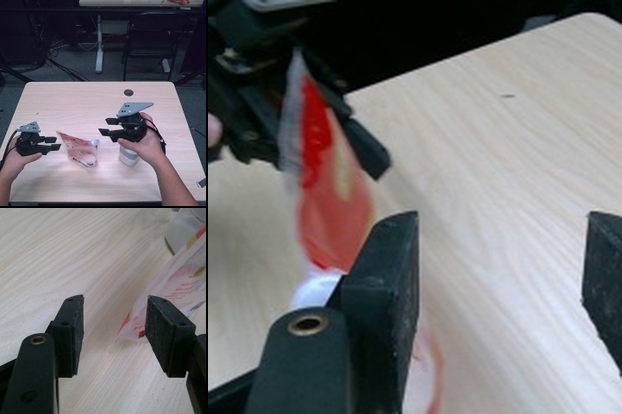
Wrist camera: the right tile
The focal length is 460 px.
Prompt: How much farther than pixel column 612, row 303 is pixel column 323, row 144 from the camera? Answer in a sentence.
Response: Depth difference is 9.9 centimetres.

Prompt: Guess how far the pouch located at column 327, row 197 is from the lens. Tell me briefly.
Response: 17.7 centimetres or so.

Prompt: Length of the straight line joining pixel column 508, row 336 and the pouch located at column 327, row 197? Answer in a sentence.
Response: I get 19.8 centimetres.

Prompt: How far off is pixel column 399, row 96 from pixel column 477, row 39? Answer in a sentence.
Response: It comes to 86.3 centimetres.

